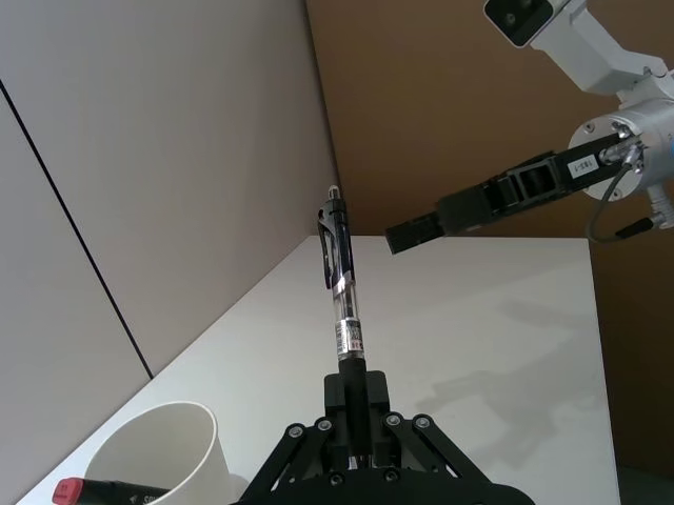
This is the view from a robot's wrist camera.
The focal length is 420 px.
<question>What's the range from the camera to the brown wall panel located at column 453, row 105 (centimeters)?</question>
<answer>74.1 centimeters</answer>
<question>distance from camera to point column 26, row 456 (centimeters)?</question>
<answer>40.9 centimeters</answer>
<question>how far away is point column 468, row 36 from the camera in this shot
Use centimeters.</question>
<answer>68.0 centimeters</answer>
